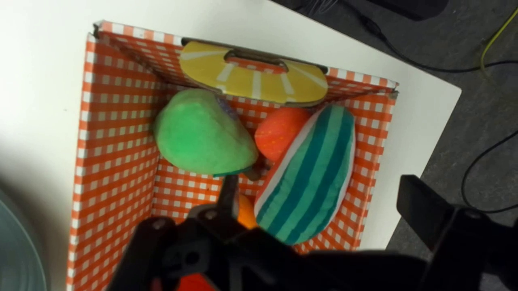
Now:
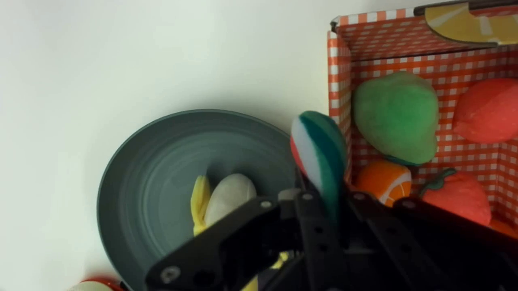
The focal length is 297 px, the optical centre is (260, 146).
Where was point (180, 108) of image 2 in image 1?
out of view
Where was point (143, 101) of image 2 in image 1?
out of view
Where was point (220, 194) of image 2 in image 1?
out of view
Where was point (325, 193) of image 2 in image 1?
on the gripper
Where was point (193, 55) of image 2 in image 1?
out of view
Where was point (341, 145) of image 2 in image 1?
moved
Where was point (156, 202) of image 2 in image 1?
out of view
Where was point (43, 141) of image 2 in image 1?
out of view
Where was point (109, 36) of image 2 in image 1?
out of view
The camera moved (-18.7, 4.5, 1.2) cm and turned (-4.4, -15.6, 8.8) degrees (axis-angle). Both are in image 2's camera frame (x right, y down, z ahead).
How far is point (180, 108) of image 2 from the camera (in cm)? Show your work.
In image 1: out of view, so can't triangulate
Depth by eye ≈ 31.3 cm
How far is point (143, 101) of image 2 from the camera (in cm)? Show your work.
In image 1: out of view, so can't triangulate
Depth by eye ≈ 31.4 cm
